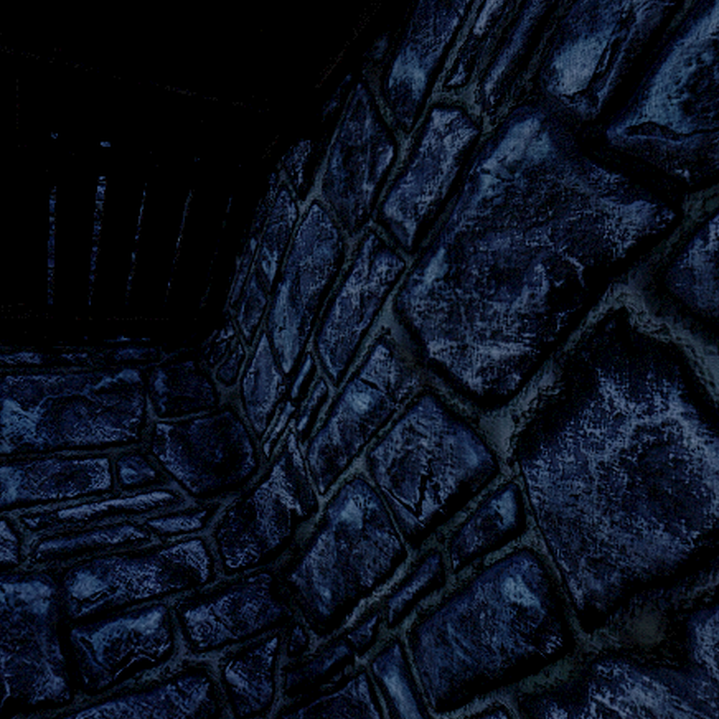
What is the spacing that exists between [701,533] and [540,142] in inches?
54.8

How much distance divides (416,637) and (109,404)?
3092 millimetres

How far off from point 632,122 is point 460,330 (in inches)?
37.6

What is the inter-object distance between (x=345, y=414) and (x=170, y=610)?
184 cm

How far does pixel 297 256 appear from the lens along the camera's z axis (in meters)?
3.50

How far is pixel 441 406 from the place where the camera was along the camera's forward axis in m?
2.42

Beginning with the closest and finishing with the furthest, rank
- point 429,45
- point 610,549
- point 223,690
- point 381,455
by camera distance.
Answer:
point 610,549
point 429,45
point 381,455
point 223,690

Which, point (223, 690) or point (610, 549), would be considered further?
point (223, 690)

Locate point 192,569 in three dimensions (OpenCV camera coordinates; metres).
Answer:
(-1.20, 1.51, 3.67)

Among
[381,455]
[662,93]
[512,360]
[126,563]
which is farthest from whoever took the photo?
[126,563]

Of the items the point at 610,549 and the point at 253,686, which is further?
the point at 253,686

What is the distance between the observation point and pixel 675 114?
1591 mm

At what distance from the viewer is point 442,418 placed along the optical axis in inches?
95.1

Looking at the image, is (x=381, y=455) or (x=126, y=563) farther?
(x=126, y=563)

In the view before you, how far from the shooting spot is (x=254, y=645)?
348cm

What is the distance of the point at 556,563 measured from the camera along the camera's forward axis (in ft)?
6.38

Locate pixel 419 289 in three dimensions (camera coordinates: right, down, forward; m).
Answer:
(0.28, -0.33, 2.52)

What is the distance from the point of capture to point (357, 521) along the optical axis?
3.02 m

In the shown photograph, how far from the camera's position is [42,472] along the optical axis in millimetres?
3703

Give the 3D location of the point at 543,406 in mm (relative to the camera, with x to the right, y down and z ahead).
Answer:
(677, 178, 1977)

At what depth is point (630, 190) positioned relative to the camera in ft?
5.58

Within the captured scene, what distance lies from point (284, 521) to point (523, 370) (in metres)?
2.41

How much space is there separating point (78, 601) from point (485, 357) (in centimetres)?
297
